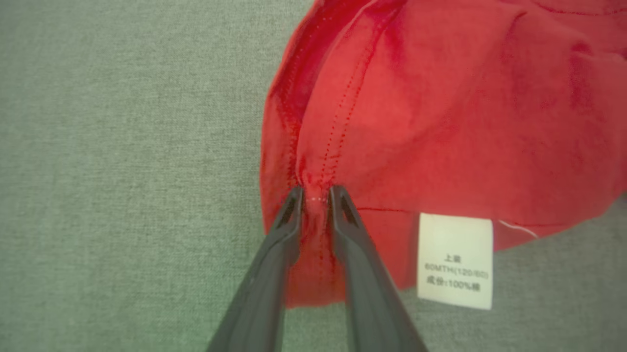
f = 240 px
For this image, determine the depth of the surface at (x=145, y=102). No need to be exact. ~12 cm
Report the depth value at the red cloth garment seen at (x=440, y=122). No need to be exact. ~11 cm
What's the depth to the surface at (x=102, y=130)? No need to be exact. ~12 cm
From where this photo was taken, how far away is the surface at (x=218, y=203)? No need to be exact. ~11 cm
How far is the surface at (x=481, y=324) from me, looking through this camera? No need to be exact. ~10 cm
Distance, the red cloth garment seen at (x=440, y=122) to the surface at (x=481, y=324)? No need to be exact. ~9 cm
At what distance from the camera does the surface at (x=138, y=114) appear? No need to be exact. ~12 cm
